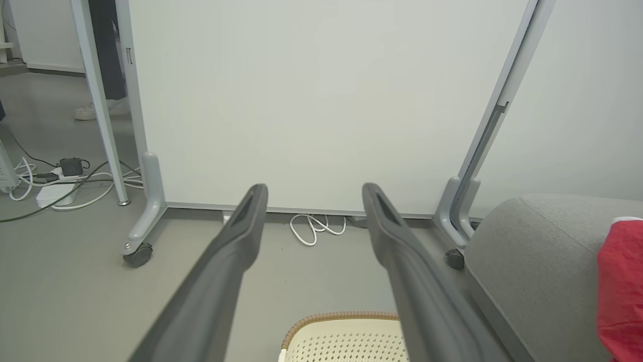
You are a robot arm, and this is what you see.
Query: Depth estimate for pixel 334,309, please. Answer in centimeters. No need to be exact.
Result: Somewhere near 63 cm.
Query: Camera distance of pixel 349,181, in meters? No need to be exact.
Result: The camera is 0.82 m from pixel 349,181.
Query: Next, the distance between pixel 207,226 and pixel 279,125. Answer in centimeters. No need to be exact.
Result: About 42 cm, straight-line.
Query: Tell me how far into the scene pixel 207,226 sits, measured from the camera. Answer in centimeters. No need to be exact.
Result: About 83 cm.
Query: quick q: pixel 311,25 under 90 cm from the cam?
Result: Yep
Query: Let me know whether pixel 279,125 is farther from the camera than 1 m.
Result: Nope
